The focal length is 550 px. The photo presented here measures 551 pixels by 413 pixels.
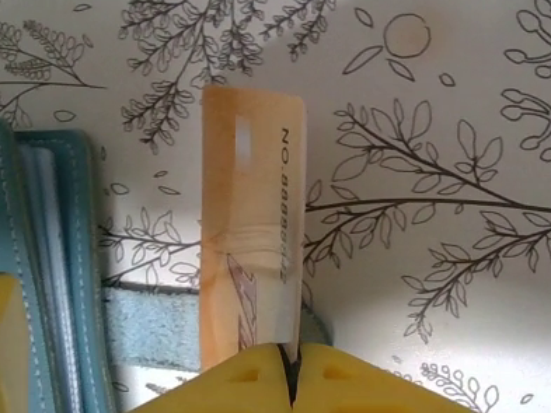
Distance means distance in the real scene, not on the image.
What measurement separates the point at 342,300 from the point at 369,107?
0.143 ft

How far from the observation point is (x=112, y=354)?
5.90 inches

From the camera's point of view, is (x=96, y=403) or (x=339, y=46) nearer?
(x=339, y=46)

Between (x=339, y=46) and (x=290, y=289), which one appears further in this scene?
(x=339, y=46)

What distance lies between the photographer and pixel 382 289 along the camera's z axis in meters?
0.121

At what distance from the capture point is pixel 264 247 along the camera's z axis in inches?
3.64

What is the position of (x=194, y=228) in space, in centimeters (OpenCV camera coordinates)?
(-2.0, 0.5, 13.3)

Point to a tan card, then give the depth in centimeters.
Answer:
[250,209], 9.4 centimeters

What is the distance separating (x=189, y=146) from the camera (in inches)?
5.05

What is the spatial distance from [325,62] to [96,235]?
0.235 feet

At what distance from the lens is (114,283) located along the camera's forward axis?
5.72 inches

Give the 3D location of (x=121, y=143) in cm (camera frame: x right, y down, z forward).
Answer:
(-3.8, -1.6, 13.5)

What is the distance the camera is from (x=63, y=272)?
0.450 feet

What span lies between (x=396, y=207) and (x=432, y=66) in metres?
0.030

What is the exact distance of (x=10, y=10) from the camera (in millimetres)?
137

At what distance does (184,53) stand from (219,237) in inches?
1.83

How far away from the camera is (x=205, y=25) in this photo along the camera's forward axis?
0.120m
